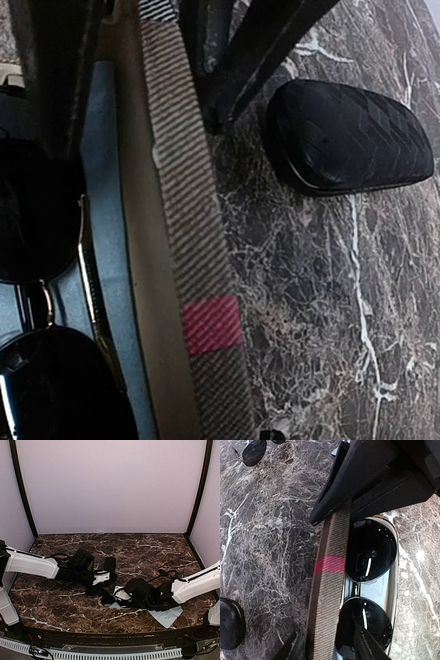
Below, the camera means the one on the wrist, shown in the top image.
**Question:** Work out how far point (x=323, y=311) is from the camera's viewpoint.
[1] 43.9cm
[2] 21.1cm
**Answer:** 2

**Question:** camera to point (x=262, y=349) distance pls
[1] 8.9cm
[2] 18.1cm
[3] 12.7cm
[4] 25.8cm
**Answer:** 2

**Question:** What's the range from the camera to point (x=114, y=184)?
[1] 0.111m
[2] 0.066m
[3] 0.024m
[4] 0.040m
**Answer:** 1

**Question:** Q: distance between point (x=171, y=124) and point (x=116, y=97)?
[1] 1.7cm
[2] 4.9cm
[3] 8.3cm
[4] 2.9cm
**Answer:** 2

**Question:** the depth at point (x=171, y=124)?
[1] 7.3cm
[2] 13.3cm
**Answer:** 1

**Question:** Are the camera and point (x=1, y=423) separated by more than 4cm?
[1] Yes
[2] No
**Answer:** 1

